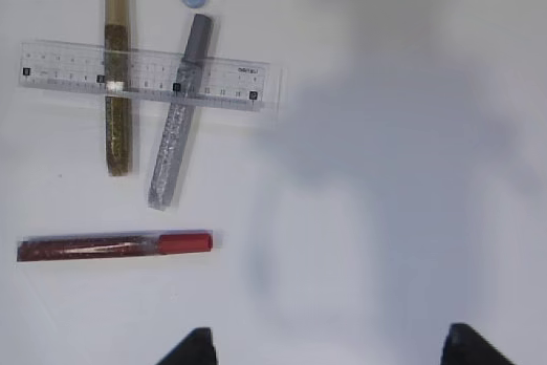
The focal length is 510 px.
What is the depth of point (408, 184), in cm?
34.8
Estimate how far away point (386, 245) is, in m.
0.350
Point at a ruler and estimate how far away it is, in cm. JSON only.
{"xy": [148, 73], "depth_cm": 34.4}
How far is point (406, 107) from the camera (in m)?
0.347
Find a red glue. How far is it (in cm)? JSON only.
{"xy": [115, 244], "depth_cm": 34.4}
